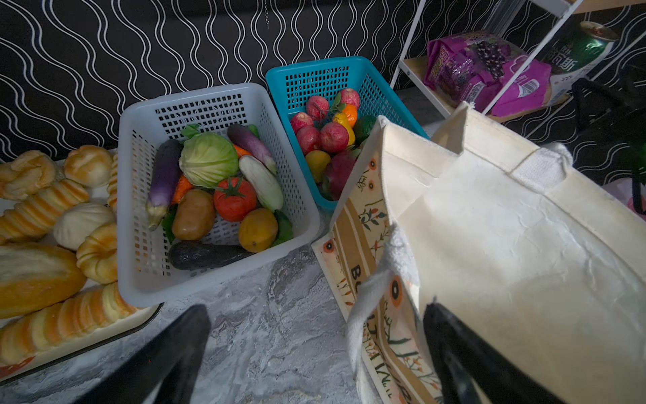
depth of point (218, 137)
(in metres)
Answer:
That's 0.413 m.
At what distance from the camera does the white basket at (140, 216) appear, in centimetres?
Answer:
33.8 cm, roughly.
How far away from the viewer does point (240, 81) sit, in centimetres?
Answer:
It's roughly 50.7 cm from the lens.
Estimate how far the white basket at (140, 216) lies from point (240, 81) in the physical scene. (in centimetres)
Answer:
Close to 32.7 cm.
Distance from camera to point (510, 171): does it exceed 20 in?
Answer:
no
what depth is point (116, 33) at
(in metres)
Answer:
I'd say 0.366 m.
